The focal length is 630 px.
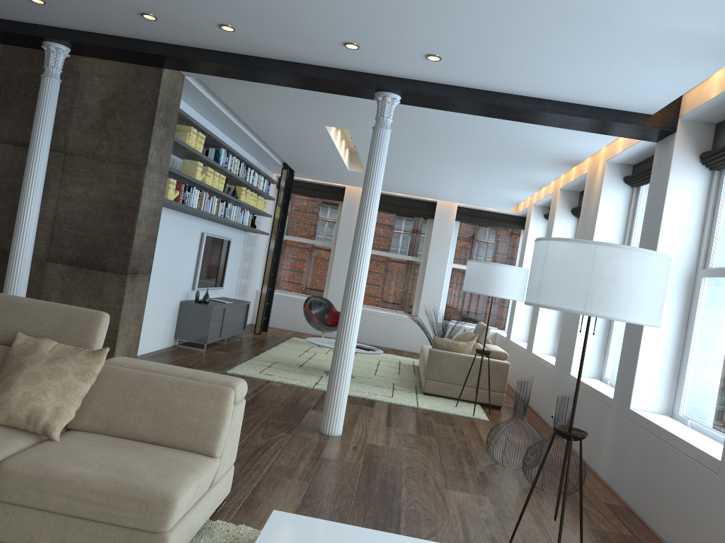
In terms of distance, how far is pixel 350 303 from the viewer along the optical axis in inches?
206

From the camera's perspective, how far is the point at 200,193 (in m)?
7.33

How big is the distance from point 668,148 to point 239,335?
7.34 meters

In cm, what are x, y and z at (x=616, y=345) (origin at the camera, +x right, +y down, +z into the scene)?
(261, 76, 644)

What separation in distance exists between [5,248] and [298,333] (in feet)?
22.7

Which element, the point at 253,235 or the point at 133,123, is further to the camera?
the point at 253,235

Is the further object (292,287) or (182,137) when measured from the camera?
(292,287)

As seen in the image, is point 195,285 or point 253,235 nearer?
point 195,285

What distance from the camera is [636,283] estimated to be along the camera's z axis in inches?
120

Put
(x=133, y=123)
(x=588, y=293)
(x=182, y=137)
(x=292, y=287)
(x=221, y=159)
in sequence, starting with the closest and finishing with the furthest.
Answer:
(x=588, y=293) < (x=133, y=123) < (x=182, y=137) < (x=221, y=159) < (x=292, y=287)

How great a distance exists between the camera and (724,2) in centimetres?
310

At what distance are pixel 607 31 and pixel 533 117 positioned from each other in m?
1.60

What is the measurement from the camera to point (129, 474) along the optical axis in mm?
2622

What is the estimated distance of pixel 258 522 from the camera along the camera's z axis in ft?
10.8

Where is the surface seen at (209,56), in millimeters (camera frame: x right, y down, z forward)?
(-1267, -1785, 5215)

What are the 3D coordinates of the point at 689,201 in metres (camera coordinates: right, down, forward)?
(2.57, -0.55, 4.94)

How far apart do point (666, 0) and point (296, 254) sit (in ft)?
33.1

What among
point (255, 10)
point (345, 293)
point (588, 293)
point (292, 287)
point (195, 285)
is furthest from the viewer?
point (292, 287)

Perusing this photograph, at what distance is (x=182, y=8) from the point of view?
439cm

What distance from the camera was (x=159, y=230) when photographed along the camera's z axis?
284 inches

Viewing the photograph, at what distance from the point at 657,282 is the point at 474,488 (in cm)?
211

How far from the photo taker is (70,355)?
311 cm

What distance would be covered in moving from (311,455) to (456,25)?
3.11 m
